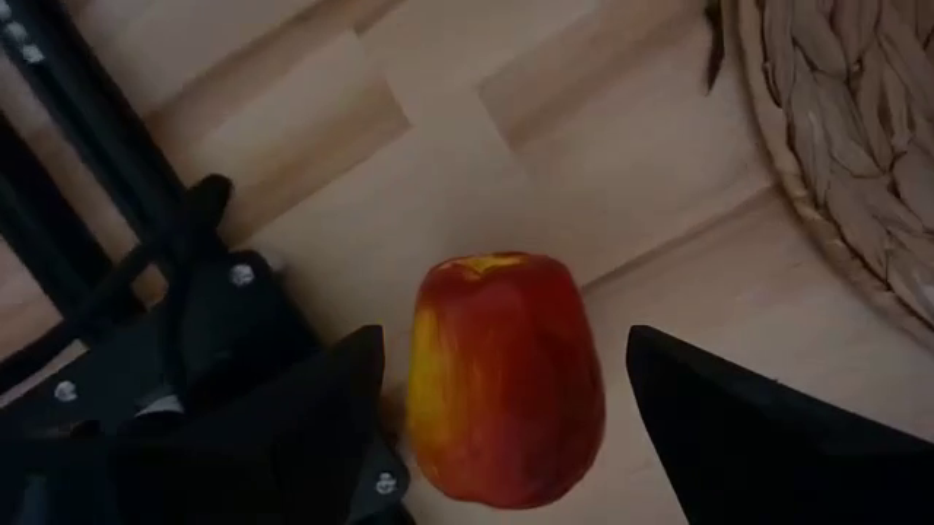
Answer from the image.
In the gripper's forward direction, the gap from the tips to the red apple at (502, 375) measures 1.4 cm.
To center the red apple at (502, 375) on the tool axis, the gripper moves 0.1 cm to the left and 1.6 cm down.
